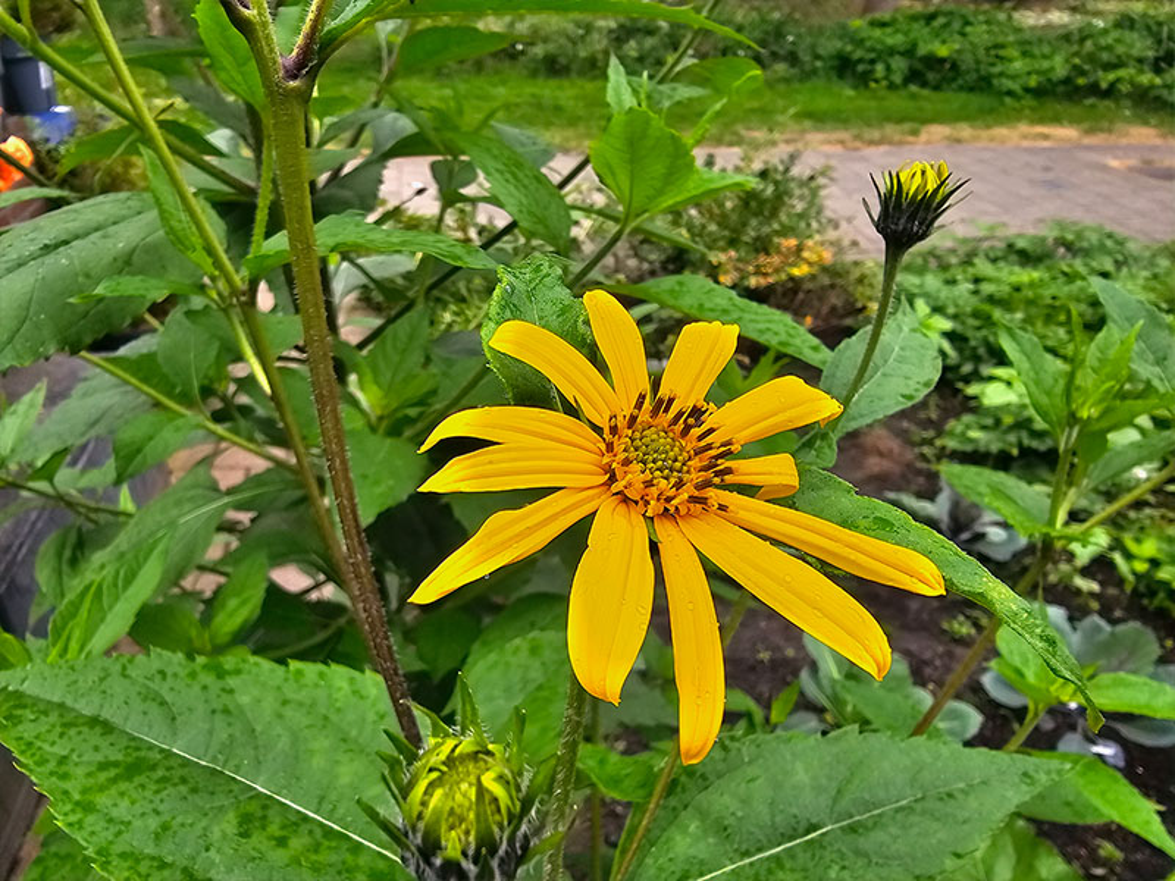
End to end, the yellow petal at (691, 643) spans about four centimetres.
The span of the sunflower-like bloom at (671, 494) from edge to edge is eight centimetres.
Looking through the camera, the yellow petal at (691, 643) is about twenty-one centimetres away.
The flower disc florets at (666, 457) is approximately two centimetres in width.
